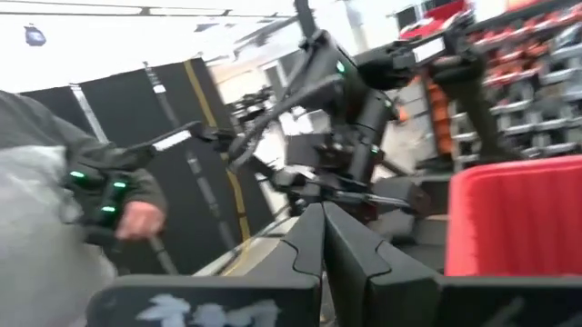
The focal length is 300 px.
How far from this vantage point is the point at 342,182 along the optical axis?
1.029 ft

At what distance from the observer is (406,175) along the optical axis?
0.763 m

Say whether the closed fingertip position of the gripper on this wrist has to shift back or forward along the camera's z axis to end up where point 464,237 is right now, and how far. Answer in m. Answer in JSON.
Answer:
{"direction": "forward", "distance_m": 0.223}

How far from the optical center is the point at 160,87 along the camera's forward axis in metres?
2.232

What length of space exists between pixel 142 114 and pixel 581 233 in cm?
232.0

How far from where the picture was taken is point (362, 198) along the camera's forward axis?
30.6 centimetres

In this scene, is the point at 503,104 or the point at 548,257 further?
the point at 503,104

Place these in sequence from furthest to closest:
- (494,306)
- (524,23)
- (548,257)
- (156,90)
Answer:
(156,90)
(524,23)
(548,257)
(494,306)

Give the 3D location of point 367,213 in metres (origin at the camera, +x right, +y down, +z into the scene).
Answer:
(0.081, 0.052, 0.312)

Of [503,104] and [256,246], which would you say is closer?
[503,104]

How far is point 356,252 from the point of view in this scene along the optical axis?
67mm

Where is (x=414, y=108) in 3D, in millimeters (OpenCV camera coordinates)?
(1079, -499, 2582)

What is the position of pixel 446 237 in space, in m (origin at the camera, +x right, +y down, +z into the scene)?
(0.319, 0.150, 0.604)

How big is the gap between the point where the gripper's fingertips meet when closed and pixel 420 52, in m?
0.413

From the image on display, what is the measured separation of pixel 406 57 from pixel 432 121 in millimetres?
2391

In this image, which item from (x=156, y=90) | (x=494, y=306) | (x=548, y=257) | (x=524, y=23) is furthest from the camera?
(x=156, y=90)

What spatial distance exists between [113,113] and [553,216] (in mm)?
2290

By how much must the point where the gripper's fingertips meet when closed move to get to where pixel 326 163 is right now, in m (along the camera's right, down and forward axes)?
(0.024, -0.020, 0.191)

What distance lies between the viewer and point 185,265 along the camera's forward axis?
2343mm

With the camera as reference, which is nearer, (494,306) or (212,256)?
(494,306)

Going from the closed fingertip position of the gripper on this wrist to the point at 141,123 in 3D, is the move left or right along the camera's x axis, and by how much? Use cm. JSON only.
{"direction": "left", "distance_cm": 110.2}

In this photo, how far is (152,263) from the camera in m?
2.181

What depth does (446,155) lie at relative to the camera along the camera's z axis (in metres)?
2.532

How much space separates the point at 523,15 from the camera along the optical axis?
1703mm

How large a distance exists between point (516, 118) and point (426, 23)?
1.000 m

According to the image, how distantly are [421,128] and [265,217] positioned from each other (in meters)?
1.677

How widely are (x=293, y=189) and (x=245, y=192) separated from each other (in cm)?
248.1
